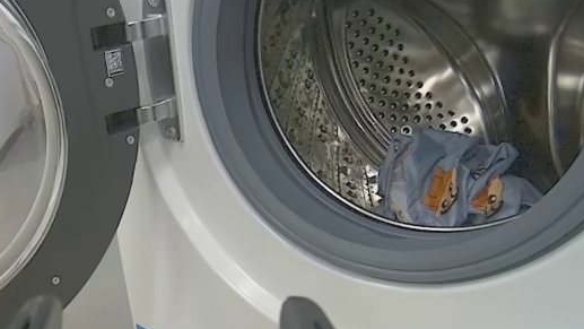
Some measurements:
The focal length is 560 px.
In this picture, how far from the camera is pixel (453, 245)? Report lengths in inches. Digits only.
16.1
Calculate the distance from pixel (346, 51) to pixel (125, 27). Report lengths in inches. Digits only.
14.1
Report the depth value at pixel (522, 76). Report lengths in inches. Digits only.
26.8
Give an estimate of the distance between pixel (453, 245) and pixel (199, 89). Report lengths in inches. Digits only.
9.2
For this image, determine the depth of pixel (347, 214). Report lengths in inches. Digits only.
19.4
Distance from camera: which is greater, pixel (125, 27) or pixel (346, 51)?
pixel (346, 51)
How far is pixel (199, 89) from where the picture was taken? Report lengths in inches. Digits only.
18.9
